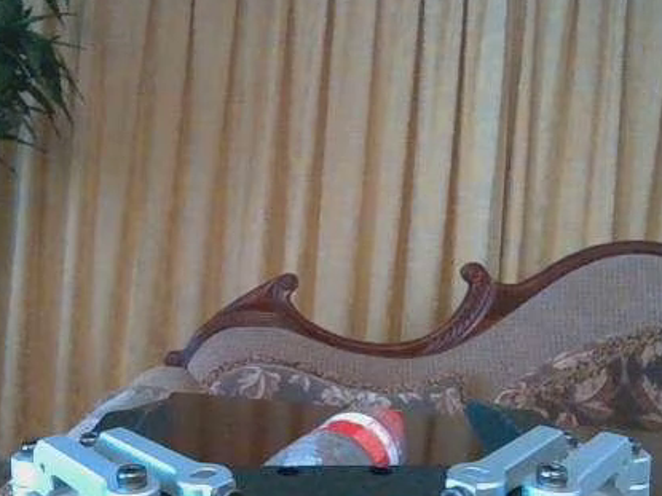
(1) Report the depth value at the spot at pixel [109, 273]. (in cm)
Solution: 237.0 cm
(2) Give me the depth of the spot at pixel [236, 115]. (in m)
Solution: 2.382 m
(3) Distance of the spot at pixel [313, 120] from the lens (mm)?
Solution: 2391 mm
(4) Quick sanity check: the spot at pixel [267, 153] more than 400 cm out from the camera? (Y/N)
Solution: N
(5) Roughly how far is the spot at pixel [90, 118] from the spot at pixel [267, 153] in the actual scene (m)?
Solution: 0.690 m
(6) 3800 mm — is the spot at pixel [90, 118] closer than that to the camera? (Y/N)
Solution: Y
